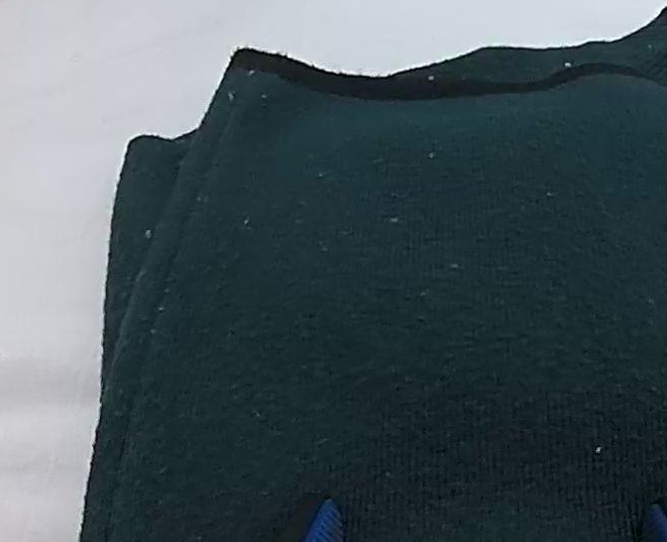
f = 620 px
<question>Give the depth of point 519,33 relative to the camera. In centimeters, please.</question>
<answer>Around 26.2 cm</answer>
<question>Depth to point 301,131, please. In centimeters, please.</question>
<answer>Around 18.2 cm</answer>
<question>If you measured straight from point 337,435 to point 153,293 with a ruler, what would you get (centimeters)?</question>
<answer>Around 5.9 cm</answer>
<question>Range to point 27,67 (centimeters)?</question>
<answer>Around 32.6 cm</answer>
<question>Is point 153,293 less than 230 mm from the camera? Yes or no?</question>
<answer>Yes</answer>
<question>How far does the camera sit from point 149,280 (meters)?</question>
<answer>Around 0.150 m</answer>
